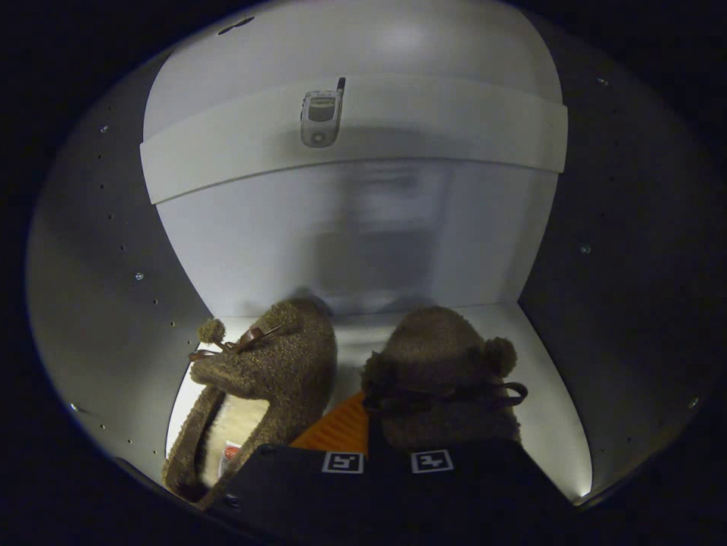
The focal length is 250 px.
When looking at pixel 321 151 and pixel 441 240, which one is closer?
pixel 321 151

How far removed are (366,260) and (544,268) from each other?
0.157 meters

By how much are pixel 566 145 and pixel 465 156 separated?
0.091 metres

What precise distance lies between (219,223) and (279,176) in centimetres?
7.0

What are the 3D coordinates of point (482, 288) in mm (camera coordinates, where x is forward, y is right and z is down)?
(214, 112, 16)

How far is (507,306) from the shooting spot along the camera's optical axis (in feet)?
0.725

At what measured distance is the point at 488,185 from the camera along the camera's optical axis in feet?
0.494

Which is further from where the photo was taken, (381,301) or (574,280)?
(381,301)

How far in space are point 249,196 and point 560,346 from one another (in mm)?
278

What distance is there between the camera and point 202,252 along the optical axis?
0.635ft

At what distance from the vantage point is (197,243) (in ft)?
0.613

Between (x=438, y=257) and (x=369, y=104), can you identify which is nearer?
(x=369, y=104)

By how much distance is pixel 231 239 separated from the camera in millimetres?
185

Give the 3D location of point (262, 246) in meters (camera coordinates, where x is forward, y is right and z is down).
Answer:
(0.191, -0.083, -0.025)

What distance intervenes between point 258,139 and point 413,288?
0.610ft

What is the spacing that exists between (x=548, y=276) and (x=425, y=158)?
15.1 cm

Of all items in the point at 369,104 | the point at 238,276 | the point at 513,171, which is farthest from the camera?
the point at 238,276

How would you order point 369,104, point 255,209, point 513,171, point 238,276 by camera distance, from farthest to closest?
point 238,276, point 255,209, point 513,171, point 369,104

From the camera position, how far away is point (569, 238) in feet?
0.456

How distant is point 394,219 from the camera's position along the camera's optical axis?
6.83 inches

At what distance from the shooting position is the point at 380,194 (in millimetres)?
161

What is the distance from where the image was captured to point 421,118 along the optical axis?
124 mm

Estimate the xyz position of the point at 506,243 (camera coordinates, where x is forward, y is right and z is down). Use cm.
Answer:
(18.1, 11.8, -2.9)
